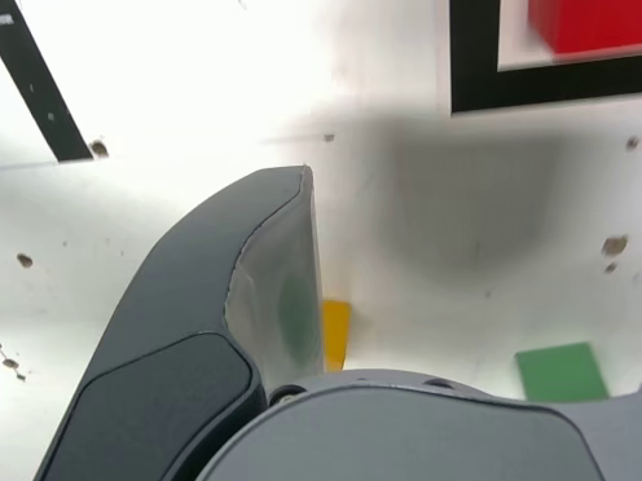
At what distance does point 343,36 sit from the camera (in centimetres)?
19.4

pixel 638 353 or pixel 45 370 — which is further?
pixel 45 370

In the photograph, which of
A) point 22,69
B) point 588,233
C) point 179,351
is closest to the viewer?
point 179,351

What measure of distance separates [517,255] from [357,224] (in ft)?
0.265

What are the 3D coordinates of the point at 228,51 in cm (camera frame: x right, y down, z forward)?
(-3.8, -7.7, 20.1)

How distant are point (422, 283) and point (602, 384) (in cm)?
11.2

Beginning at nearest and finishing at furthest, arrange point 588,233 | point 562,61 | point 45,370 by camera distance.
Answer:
point 562,61, point 588,233, point 45,370

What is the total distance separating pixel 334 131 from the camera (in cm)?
22.0

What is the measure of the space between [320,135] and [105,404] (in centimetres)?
17.1

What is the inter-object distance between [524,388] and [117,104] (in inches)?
10.37

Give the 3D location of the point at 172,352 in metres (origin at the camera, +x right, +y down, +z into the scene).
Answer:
(-0.022, 0.016, 0.074)

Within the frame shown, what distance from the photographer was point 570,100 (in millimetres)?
201

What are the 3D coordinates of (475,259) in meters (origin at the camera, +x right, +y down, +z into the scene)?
(0.078, 0.009, 0.258)

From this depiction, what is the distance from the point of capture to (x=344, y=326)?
27.6 cm

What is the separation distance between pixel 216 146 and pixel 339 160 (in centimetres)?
5.7

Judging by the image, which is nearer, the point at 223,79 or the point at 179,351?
the point at 179,351

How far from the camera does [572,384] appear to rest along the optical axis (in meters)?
0.282

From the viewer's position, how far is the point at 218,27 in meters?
0.196

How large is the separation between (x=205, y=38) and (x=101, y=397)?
0.549 ft

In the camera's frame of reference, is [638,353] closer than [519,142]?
No

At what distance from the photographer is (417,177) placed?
0.231m

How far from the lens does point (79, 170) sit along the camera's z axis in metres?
0.247

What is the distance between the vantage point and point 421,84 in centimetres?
20.3
